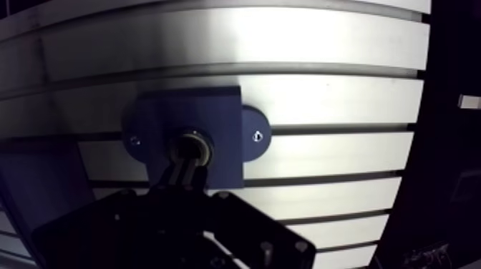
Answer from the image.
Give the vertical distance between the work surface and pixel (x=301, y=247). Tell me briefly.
Its height is 131 mm.

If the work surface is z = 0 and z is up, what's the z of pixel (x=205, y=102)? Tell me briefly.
Its height is 25 mm.

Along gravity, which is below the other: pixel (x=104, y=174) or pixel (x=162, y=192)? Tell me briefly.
It's pixel (x=104, y=174).

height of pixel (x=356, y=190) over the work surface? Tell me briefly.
It's 0 mm up.

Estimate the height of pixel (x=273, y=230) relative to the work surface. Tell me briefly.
Its height is 119 mm.

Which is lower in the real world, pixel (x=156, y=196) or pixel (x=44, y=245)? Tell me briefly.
It's pixel (x=156, y=196).

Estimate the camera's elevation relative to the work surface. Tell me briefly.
The camera is at 197 mm.

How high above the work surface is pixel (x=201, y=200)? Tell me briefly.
It's 95 mm up.

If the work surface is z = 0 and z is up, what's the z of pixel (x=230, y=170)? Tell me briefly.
It's 26 mm up.

